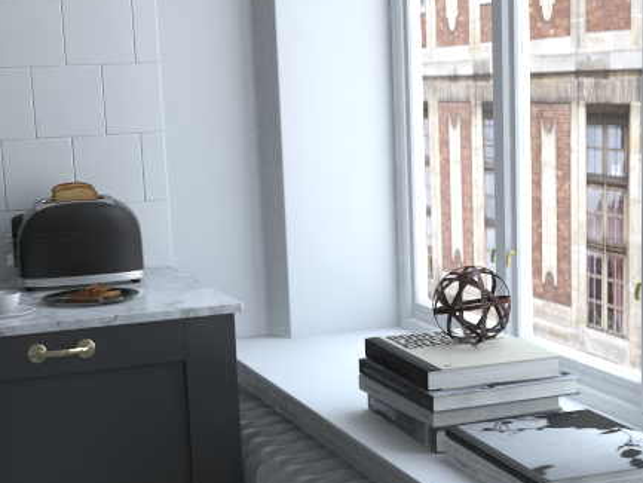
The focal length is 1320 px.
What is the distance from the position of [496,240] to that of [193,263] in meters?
0.83

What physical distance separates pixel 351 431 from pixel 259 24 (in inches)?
49.5

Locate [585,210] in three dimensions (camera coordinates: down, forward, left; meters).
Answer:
(-0.06, 2.58, -0.52)

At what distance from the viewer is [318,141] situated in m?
3.30

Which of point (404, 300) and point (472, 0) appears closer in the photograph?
point (472, 0)

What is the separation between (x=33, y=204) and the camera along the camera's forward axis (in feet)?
10.00

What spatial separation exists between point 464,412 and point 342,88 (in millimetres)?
1240

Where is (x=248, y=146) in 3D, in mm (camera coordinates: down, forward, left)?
(-237, 3333, 183)

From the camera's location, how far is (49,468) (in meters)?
2.63

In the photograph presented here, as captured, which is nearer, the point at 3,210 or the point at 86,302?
the point at 86,302

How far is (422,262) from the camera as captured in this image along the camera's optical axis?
3.35 metres

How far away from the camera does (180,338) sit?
2682 mm

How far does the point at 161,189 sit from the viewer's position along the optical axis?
129 inches

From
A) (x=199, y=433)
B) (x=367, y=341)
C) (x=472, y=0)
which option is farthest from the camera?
(x=472, y=0)

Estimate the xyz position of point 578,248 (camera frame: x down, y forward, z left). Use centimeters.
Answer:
(2, 261, -51)

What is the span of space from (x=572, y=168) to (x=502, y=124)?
242 millimetres

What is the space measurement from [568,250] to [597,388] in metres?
0.29

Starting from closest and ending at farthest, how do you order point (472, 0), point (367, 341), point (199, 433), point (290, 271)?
1. point (367, 341)
2. point (199, 433)
3. point (472, 0)
4. point (290, 271)

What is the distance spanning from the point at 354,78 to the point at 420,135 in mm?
220

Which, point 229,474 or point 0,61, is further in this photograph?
point 0,61

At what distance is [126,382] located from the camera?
8.74ft

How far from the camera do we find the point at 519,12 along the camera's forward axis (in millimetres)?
2759

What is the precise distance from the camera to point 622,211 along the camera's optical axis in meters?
2.45
